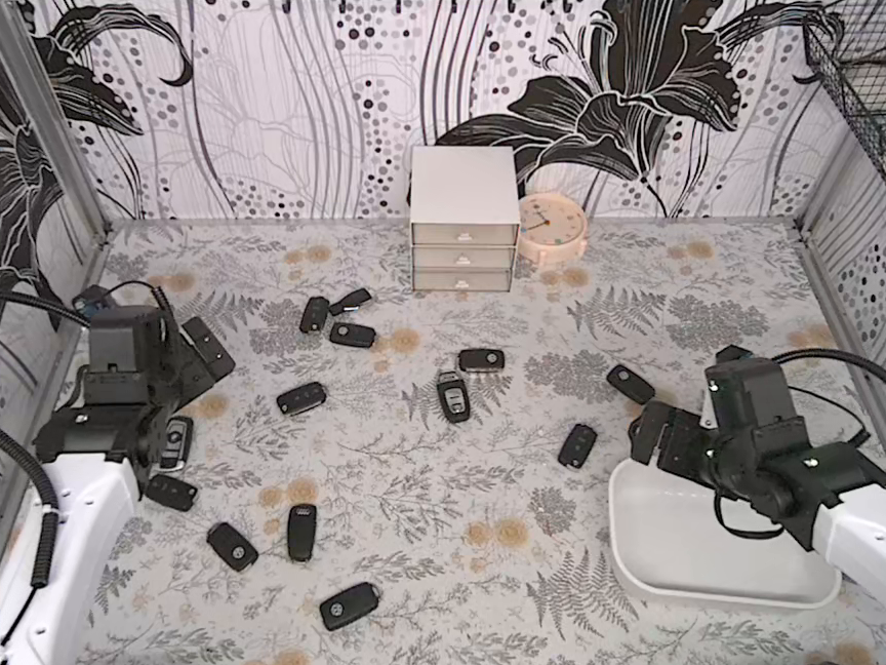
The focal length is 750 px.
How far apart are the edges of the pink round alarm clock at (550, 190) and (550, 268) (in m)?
0.139
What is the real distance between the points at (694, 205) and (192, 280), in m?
0.830
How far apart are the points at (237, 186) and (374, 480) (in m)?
0.545
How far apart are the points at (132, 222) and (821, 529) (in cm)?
109.8
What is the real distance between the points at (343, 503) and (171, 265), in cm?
49.4
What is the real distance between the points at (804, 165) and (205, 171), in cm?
95.5
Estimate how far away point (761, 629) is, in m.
0.828
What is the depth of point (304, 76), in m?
1.068
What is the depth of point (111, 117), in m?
1.105
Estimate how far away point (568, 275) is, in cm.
116.3
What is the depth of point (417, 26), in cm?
101.0
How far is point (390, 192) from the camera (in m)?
1.230
